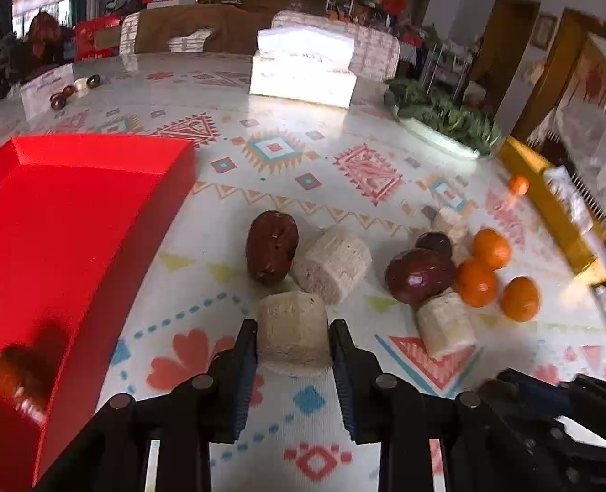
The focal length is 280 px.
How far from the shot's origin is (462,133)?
1.069 feet

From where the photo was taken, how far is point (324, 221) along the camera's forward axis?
0.646ft

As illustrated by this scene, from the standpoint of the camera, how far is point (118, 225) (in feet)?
0.508

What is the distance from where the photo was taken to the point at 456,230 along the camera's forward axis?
0.201 m

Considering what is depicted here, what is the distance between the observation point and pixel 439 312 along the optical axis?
0.451ft

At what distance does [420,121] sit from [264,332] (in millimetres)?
364

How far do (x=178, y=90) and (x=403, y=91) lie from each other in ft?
1.124

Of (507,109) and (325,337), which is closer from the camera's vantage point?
(325,337)

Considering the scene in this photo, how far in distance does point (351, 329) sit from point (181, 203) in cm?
13.7

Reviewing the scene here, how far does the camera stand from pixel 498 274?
203 millimetres

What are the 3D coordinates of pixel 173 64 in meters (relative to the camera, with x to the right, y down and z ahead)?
(-0.254, -0.368, 0.432)

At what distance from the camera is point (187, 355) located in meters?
0.119

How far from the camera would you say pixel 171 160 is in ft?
0.599

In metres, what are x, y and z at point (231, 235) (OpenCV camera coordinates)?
(-0.045, -0.007, 0.173)

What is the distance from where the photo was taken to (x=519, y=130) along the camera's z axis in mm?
1939

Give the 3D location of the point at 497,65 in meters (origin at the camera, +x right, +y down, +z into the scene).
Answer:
(2.373, -2.197, 2.250)

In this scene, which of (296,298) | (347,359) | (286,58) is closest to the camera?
(347,359)

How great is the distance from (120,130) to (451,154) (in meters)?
0.425

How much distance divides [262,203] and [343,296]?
96mm

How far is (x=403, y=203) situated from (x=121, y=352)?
23.4cm

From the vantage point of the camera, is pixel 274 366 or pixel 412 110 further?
pixel 412 110

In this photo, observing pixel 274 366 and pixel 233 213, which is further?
pixel 233 213

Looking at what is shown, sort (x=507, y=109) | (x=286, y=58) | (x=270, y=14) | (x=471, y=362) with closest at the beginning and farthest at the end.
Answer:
(x=471, y=362) < (x=286, y=58) < (x=270, y=14) < (x=507, y=109)
